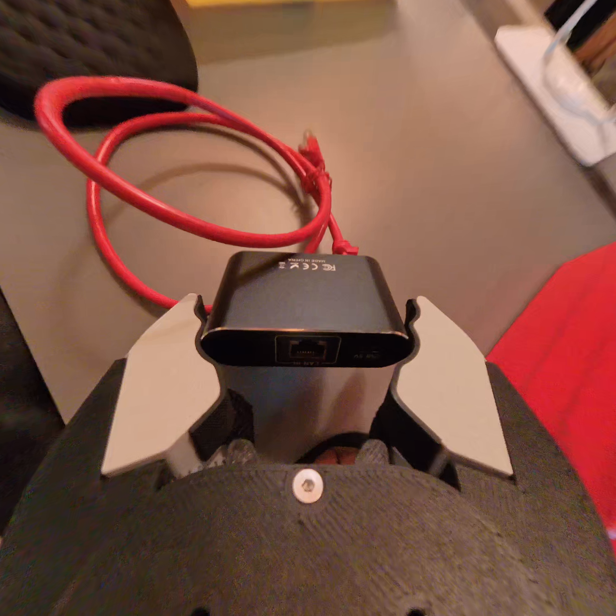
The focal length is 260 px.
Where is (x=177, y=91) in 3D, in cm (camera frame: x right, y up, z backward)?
(-7.8, 13.0, -15.5)

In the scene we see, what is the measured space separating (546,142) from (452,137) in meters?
0.165

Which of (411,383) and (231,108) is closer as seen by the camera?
(411,383)

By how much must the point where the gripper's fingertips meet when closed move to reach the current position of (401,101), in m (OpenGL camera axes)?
(0.093, 0.197, -0.113)

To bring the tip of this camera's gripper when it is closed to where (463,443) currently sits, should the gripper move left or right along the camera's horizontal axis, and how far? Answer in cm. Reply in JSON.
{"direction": "right", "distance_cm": 3.7}

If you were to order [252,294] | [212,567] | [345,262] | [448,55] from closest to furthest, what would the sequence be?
[212,567] < [252,294] < [345,262] < [448,55]

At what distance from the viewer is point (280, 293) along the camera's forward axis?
3.91 inches

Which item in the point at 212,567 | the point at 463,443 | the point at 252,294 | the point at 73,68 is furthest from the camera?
the point at 73,68

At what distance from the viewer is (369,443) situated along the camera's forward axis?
0.060 meters

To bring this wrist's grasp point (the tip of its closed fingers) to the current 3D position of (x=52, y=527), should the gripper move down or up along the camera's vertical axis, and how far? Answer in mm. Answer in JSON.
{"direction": "down", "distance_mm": 48}

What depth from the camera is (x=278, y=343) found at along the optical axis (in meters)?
0.089

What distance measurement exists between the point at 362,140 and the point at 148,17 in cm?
16.9

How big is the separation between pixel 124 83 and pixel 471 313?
0.269m

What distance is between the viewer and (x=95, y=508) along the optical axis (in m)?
0.050

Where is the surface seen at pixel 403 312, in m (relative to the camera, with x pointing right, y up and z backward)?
(0.071, -0.003, -0.192)

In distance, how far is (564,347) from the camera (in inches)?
5.92

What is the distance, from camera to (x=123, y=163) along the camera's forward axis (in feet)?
0.521

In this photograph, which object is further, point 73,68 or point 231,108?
point 231,108

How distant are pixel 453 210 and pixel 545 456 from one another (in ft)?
0.765

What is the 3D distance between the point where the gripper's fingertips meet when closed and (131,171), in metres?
0.133

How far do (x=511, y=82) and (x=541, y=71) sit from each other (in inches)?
3.19

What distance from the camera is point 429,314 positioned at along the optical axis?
0.349ft

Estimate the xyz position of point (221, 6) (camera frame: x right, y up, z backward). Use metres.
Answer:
(-0.073, 0.253, -0.217)

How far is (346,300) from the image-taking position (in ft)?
0.329

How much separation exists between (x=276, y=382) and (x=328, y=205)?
0.110 metres

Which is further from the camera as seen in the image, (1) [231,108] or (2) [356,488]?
(1) [231,108]

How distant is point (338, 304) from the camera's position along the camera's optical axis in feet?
0.322
